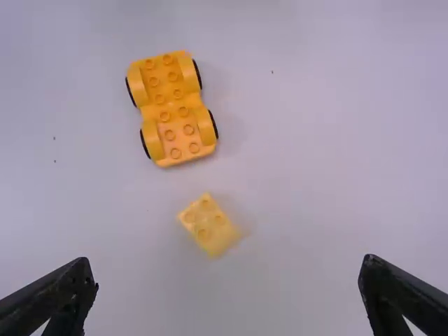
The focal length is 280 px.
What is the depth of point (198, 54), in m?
0.26
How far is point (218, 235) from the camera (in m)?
0.22
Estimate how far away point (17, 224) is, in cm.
22.6
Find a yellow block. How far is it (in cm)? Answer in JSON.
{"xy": [210, 225], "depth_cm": 21.7}
